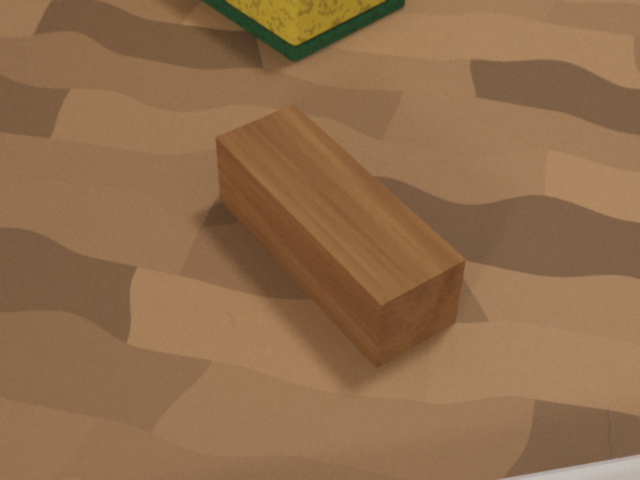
Please identify which of point (251, 23) and the block at pixel (339, 234) is nearest the camera.
Answer:
block at pixel (339, 234)
How much distance separates the camera from point (453, 303)? Give it in meters.
Answer:
0.270
How far does the camera sit from point (423, 306)? Give it in meters.
Answer:
0.262
Compute the depth of point (284, 171) in camera coordinates. Give it in meters.
Answer:
0.283
how far away is point (367, 439) from the camera in this shot
Give it in meters.
Answer:
0.251
Estimate how far from the lens point (337, 124) is. Give it in meters.
Answer:
0.337
how far is point (618, 336) from point (284, 171) in real life
Give it in meters.
Answer:
0.101
